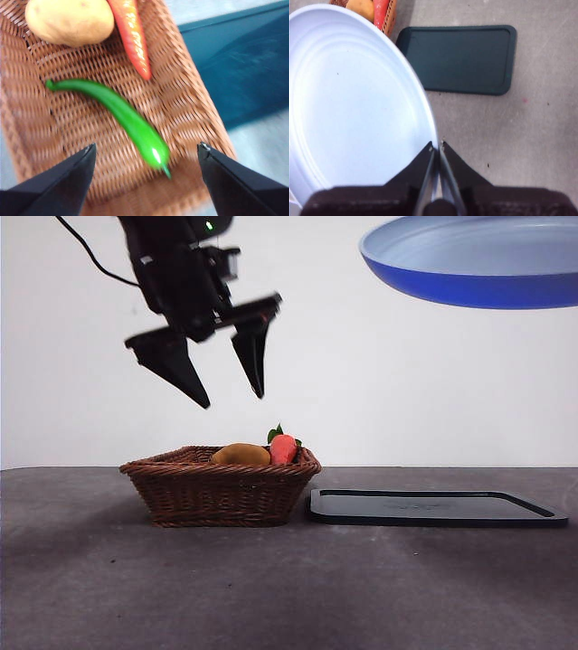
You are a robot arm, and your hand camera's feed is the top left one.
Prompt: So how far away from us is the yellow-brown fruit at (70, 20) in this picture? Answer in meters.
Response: 0.215 m

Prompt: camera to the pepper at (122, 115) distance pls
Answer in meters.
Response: 0.228 m

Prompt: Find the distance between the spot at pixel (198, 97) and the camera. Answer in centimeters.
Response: 22.3 cm

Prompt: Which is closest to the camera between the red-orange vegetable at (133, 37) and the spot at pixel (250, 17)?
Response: the red-orange vegetable at (133, 37)

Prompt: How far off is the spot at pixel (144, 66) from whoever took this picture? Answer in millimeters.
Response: 255 mm

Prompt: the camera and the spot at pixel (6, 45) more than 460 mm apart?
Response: no

